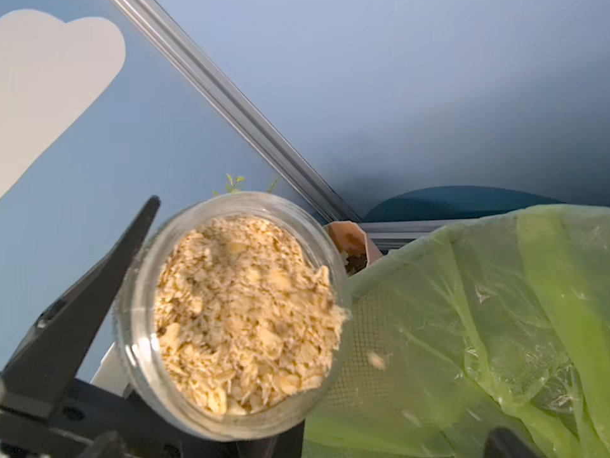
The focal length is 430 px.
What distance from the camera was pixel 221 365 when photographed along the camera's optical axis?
12.4cm

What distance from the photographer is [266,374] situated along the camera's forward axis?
12.7cm

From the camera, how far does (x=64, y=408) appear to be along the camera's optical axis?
13.4cm

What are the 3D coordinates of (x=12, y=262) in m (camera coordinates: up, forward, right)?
(-0.037, 0.507, -0.355)

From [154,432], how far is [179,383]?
1.46 inches

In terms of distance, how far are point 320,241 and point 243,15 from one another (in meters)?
0.456

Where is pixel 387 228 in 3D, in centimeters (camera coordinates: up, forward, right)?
(0.3, 60.6, 11.5)

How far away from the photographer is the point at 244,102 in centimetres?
65.5

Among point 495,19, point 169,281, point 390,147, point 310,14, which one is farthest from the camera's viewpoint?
point 390,147

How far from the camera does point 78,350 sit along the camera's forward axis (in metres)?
0.132

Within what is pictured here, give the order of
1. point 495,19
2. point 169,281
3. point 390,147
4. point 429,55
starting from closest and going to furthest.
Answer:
point 169,281, point 495,19, point 429,55, point 390,147

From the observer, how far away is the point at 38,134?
20.53 inches

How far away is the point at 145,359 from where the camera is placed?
12.0 centimetres

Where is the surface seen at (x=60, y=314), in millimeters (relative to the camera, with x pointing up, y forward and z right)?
(-24, 132, -77)

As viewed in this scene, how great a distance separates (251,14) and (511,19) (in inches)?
11.57

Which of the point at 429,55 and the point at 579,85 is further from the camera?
the point at 429,55

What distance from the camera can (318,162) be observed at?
697 mm

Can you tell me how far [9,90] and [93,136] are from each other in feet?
0.339

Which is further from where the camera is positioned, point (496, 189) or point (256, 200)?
point (496, 189)

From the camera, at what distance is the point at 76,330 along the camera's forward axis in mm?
133

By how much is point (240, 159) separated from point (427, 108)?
1.007 feet

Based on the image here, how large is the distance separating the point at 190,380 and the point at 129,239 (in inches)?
2.02

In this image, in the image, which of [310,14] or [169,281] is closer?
[169,281]
